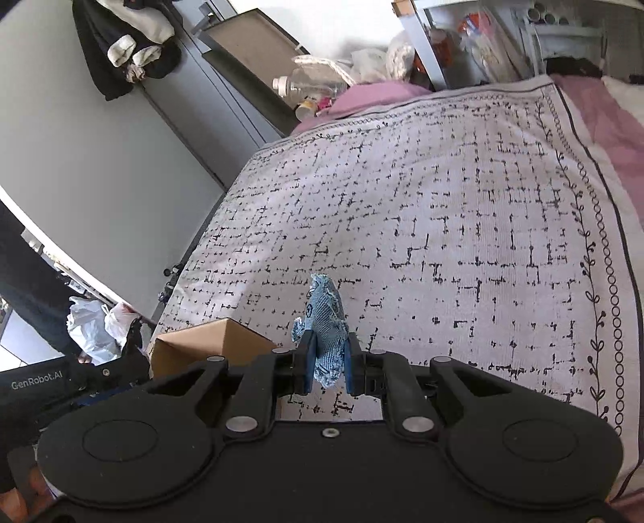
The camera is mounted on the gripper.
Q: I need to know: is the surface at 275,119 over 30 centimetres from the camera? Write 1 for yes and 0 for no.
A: 1
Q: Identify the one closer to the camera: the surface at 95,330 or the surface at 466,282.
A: surface at 466,282
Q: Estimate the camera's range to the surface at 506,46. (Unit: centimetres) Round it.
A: 59
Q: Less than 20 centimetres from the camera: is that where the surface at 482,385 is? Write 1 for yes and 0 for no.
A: 1
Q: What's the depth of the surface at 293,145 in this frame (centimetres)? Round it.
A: 67
